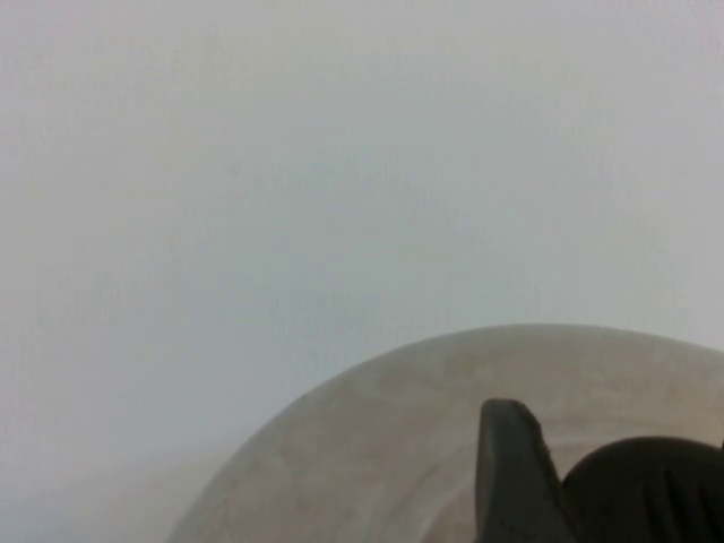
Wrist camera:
I need to know which is nearer the camera, the point at column 722, row 55 or the point at column 509, row 468.

The point at column 509, row 468.

From this vantage point, how far off is the point at column 510, row 525? Measure in centimetres.

Roughly 7.6cm.

camera to the point at column 513, row 442 distance pls
Measure in centimetres.

Roughly 9.5cm.

From this vantage point, how far off is the point at column 516, row 482? Measure in centimetres.

Roughly 8.5cm.

What's the z-distance of the point at column 721, row 249 from the camera? Measure in centimetres.

Roughly 33.2cm.

